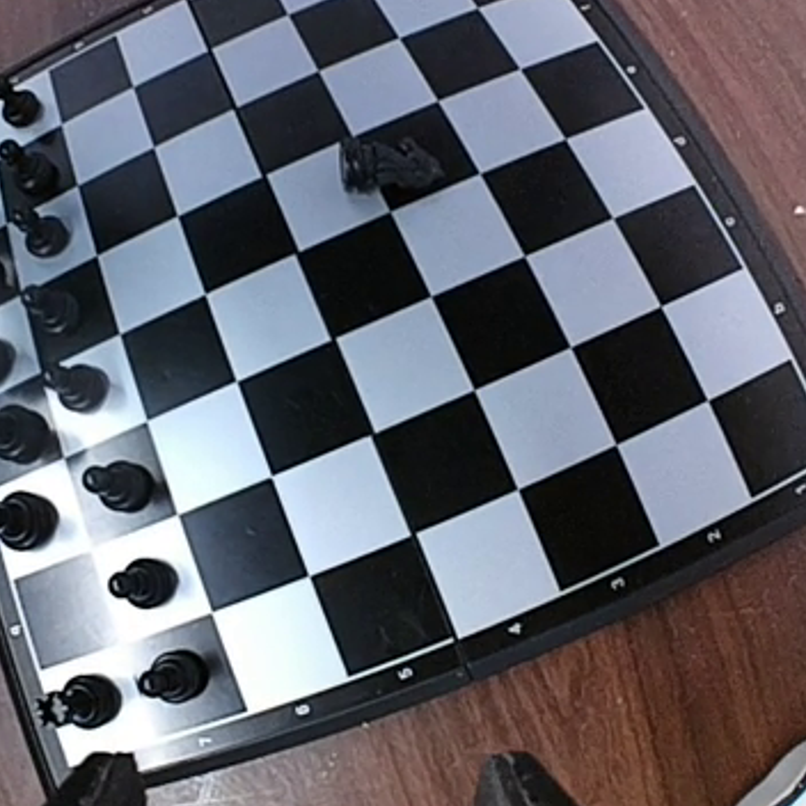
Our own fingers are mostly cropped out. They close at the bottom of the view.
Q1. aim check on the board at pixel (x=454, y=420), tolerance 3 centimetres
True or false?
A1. false

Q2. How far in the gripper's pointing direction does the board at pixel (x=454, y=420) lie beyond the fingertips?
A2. approx. 13.6 centimetres

